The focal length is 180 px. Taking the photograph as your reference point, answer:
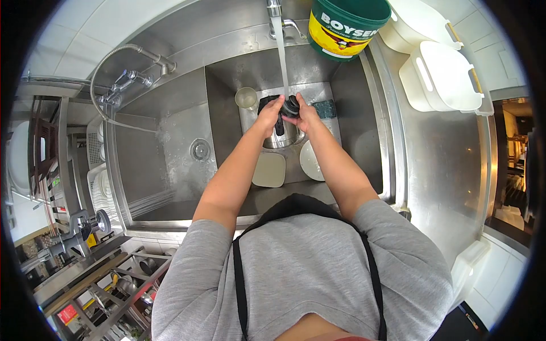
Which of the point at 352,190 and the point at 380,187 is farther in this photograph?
the point at 380,187

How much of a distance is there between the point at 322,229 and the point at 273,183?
1.826ft

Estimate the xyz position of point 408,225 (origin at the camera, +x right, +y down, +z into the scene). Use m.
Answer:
(0.182, 0.071, 0.174)

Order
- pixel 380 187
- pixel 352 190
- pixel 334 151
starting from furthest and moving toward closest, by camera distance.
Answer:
pixel 380 187 > pixel 334 151 > pixel 352 190

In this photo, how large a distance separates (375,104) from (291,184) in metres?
0.50

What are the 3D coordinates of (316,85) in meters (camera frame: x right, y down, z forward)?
(0.209, -0.422, 0.750)

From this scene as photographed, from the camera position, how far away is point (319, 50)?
37.4 centimetres

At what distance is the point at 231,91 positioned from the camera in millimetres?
650

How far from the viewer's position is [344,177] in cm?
32.1

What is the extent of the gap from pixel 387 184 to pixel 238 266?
0.45 metres

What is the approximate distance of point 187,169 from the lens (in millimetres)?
791

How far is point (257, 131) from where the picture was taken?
380 millimetres

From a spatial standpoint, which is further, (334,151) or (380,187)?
(380,187)

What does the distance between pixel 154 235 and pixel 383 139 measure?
80.6 centimetres

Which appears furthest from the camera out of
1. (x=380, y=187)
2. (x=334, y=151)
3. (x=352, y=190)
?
(x=380, y=187)

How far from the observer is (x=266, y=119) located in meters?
0.39

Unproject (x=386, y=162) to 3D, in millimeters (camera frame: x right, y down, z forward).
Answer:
(323, -31, 420)

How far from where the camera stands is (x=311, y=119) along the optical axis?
0.41 metres

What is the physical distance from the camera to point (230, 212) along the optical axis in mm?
294

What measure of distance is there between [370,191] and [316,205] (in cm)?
12.1

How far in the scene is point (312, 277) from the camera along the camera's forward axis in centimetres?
16.4

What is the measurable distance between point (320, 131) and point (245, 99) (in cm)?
48.1
